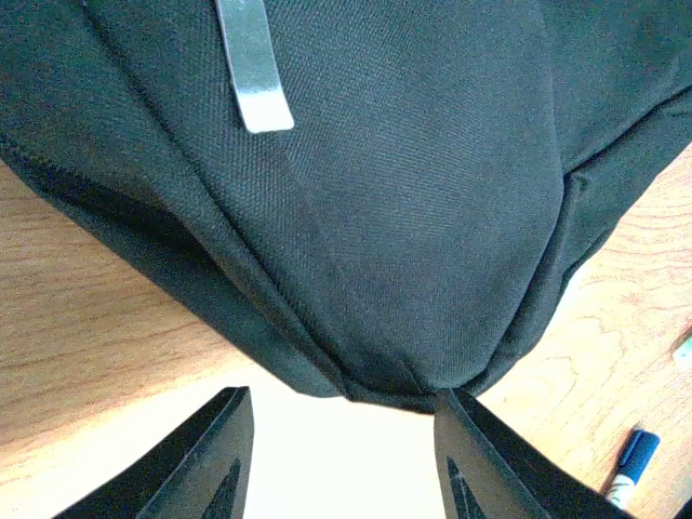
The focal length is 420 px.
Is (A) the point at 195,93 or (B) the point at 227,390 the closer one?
(A) the point at 195,93

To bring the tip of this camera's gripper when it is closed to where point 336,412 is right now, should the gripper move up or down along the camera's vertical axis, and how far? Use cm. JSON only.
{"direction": "down", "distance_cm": 2.6}

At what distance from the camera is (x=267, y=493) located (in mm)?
151

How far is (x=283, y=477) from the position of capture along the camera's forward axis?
154 millimetres

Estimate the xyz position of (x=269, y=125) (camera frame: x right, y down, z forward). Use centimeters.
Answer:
(-1.2, -2.3, 7.0)

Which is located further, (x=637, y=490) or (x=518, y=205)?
(x=637, y=490)

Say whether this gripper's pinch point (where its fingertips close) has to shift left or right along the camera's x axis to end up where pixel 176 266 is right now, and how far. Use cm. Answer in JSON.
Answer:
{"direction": "left", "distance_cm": 4.2}

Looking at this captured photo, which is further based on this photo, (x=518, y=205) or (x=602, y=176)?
(x=602, y=176)

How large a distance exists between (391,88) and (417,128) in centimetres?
1.1

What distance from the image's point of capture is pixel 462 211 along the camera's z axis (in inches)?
4.25

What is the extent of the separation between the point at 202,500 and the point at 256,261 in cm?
3.9

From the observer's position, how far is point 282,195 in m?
0.074

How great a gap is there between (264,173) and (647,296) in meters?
0.342

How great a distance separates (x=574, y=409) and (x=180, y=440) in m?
0.254

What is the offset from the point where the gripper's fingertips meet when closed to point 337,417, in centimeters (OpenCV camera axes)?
(-0.2, 2.8, 7.3)

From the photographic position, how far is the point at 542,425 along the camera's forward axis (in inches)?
9.24

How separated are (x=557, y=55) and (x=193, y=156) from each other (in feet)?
0.459

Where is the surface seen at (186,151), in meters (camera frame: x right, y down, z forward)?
(-0.024, -0.017, 0.065)

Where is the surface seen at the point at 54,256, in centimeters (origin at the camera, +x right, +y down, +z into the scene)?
(-8.5, -0.1, 12.4)

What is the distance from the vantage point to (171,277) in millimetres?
108

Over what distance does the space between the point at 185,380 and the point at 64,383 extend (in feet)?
0.112

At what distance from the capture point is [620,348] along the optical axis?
0.284 metres

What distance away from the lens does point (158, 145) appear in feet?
0.209

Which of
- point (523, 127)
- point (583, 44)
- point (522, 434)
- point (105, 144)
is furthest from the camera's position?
point (522, 434)

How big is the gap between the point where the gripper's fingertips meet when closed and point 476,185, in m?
0.066

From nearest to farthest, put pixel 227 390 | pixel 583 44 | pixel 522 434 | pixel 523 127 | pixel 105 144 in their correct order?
pixel 105 144 → pixel 227 390 → pixel 523 127 → pixel 583 44 → pixel 522 434

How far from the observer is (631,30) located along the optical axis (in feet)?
0.574
